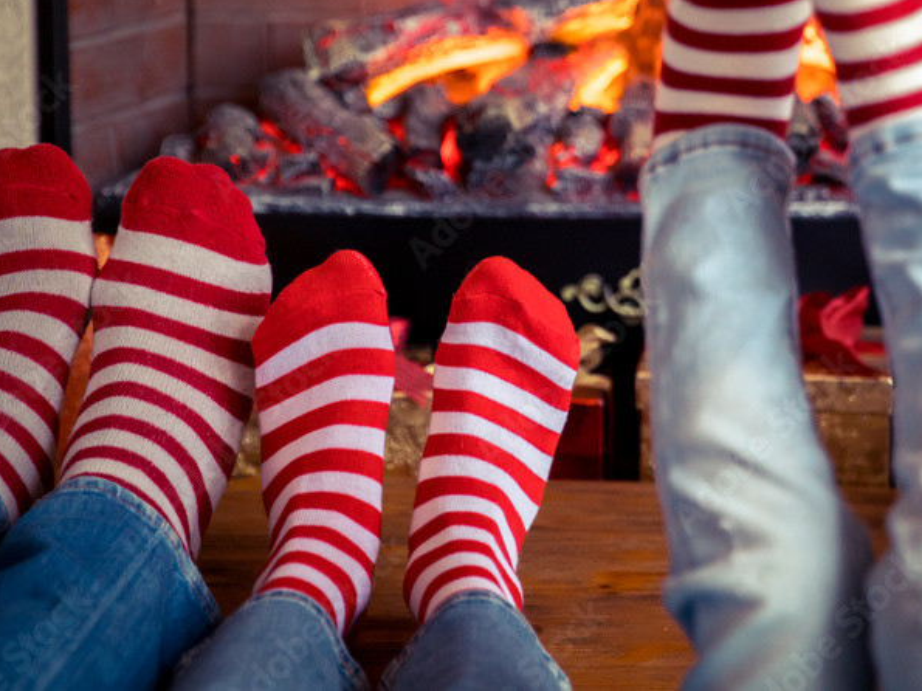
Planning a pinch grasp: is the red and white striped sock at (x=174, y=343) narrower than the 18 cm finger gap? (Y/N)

Y

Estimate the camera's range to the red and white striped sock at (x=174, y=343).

About 127 cm

